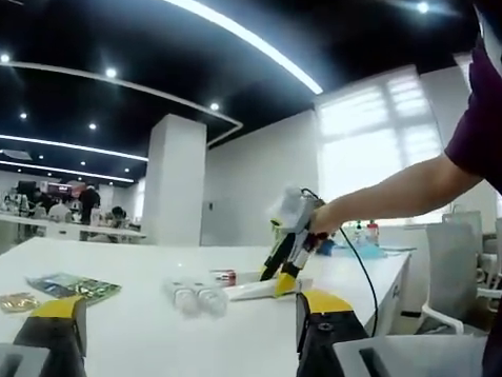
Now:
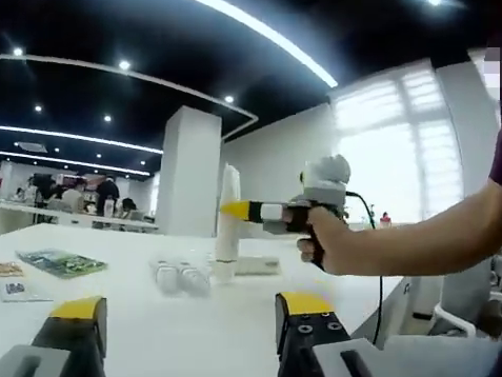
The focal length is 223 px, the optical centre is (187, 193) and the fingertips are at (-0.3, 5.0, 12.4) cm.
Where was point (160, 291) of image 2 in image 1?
[178, 314]
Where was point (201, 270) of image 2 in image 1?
[216, 290]
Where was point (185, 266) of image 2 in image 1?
[201, 287]
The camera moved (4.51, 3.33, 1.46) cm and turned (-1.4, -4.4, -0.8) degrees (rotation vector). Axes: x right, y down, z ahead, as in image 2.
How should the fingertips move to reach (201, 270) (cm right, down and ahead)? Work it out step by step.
Same point in image 1: (216, 290)
Lens distortion: small
With the camera's turn undone = (216, 290) rotated by (1.4, 4.4, 0.8) degrees = (232, 285)
Shift in x = 232 - 201 = 31 px
Pixels from centre = 232 - 187 = 45 px
Depth = (focal length * move right - pixels from centre * move ahead) / shift = (223 * 4.51 - 45 * 1.46) / 31 = (1005.73 - 65.7) / 31 = 940.03 / 31 = 30.3 cm
Right of the camera: about 2.1 cm
Down from the camera: about 10.9 cm
Offset = (right, down, depth) - fingertips = (2.1, 10.9, 30.3) - (-0.3, 5.0, 12.4) = (2.4, 5.9, 17.9) cm
Would the fingertips close on that exact spot? no
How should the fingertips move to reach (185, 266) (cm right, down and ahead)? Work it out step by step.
Same point in image 1: (201, 287)
Lens distortion: small
With the camera's turn undone = (201, 287) rotated by (1.4, 4.4, 0.8) degrees = (217, 282)
Shift in x = 217 - 185 = 32 px
Pixels from centre = 217 - 187 = 30 px
Depth = (focal length * move right - pixels from centre * move ahead) / shift = (223 * 4.51 - 30 * 1.46) / 32 = (1005.73 - 43.8) / 32 = 961.93 / 32 = 30.1 cm
Right of the camera: about -0.2 cm
Down from the camera: about 10.4 cm
Offset = (right, down, depth) - fingertips = (-0.2, 10.4, 30.1) - (-0.3, 5.0, 12.4) = (0.1, 5.4, 17.7) cm
Would the fingertips close on that exact spot? no
